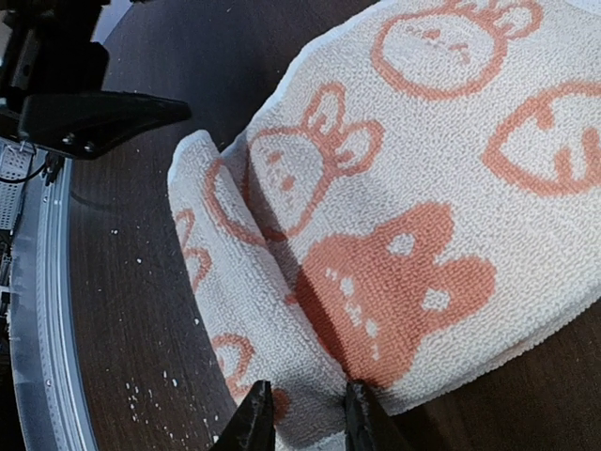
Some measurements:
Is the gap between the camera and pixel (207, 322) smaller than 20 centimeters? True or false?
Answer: True.
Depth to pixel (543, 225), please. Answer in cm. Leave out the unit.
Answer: 6.7
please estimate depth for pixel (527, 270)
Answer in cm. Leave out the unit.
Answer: 6.6
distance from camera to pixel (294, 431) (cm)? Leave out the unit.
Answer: 8.9
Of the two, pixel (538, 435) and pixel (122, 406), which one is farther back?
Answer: pixel (122, 406)
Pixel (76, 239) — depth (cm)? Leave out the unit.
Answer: 27.4
